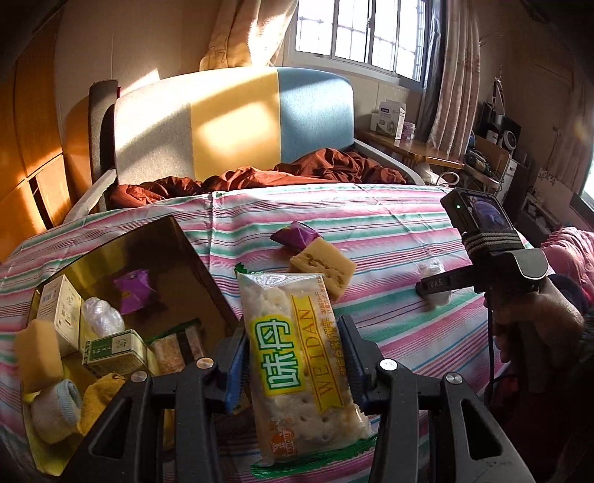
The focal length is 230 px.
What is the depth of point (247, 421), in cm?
15.0
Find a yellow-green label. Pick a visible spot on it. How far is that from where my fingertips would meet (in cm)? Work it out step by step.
Where the fingertips would meet: at (295, 319), depth ≈ 13.1 cm
Yellow-green label: at (297, 357), depth ≈ 9.1 cm
Ahead = object depth - fingertip depth = 9.1 - 13.1 = -4.0 cm
Right of the fingertips ≈ 0.1 cm
Down from the fingertips ≈ 0.7 cm
Straight-line distance = √(ahead² + right² + down²) = √((-4.0)² + 0.1² + 0.7²) = 4.1 cm
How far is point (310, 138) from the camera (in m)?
0.918
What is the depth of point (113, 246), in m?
0.249
